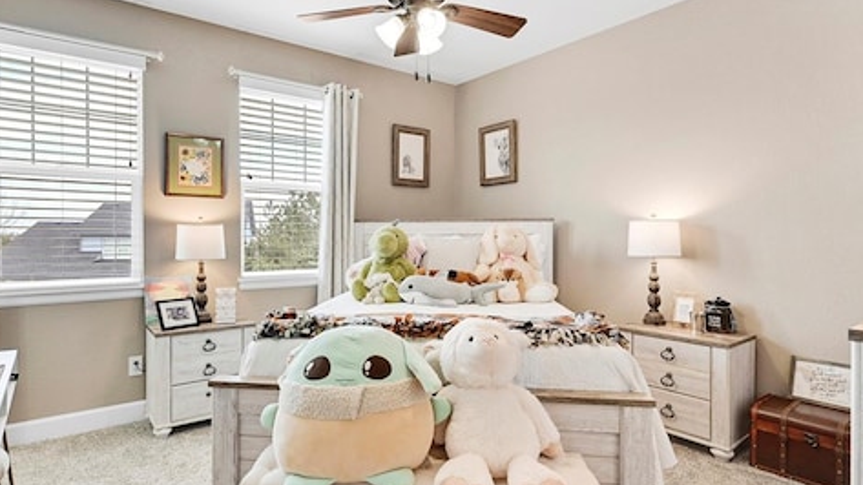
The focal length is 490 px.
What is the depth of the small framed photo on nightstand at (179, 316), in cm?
306.2
